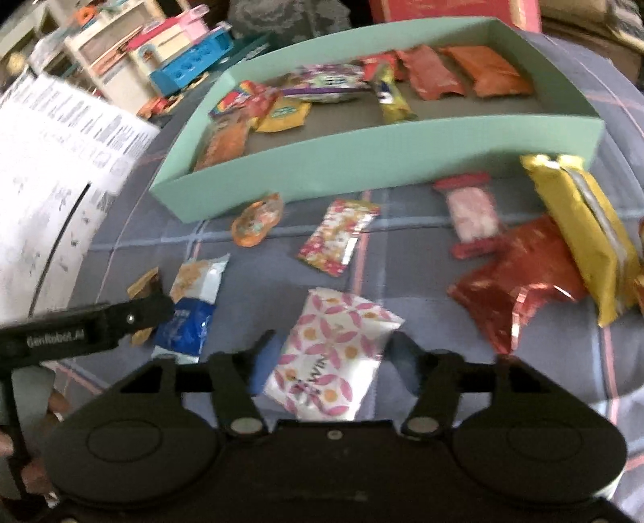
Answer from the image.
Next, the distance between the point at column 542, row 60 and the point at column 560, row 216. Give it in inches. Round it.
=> 7
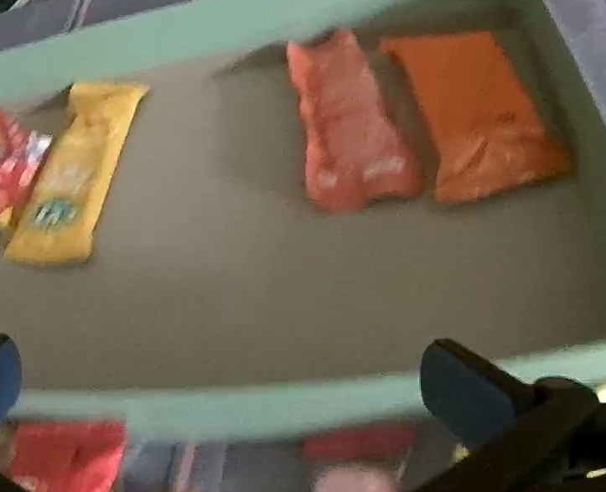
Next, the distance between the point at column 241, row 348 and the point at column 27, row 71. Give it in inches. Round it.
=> 10
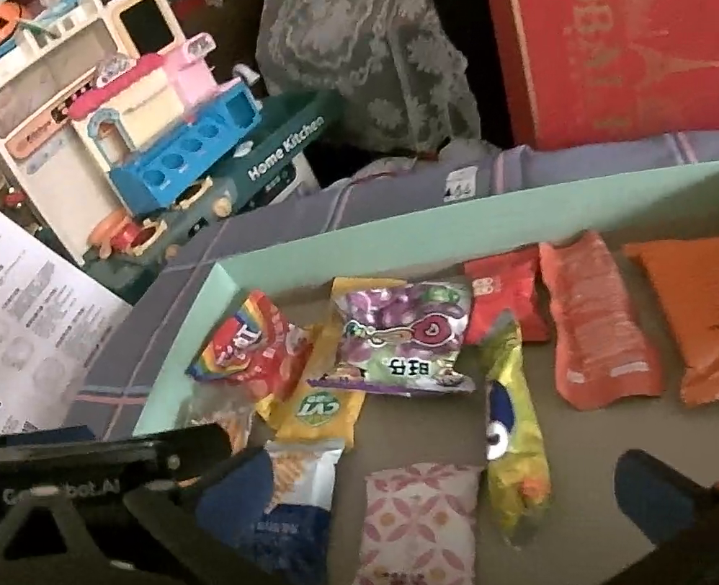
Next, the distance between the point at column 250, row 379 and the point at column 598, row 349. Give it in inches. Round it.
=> 8
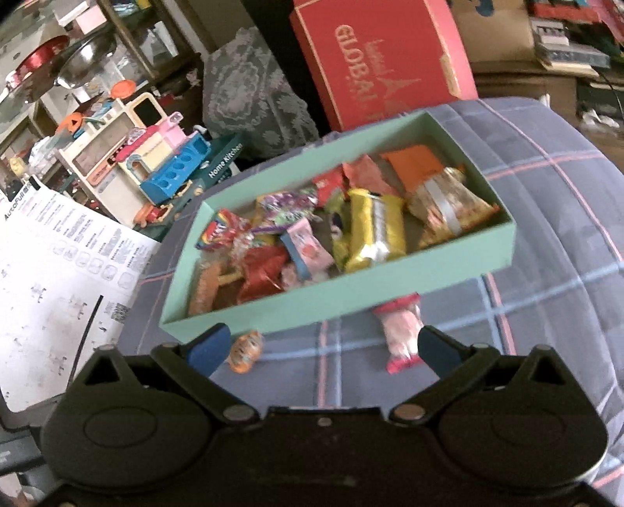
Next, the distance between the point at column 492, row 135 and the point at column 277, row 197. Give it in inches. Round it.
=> 13
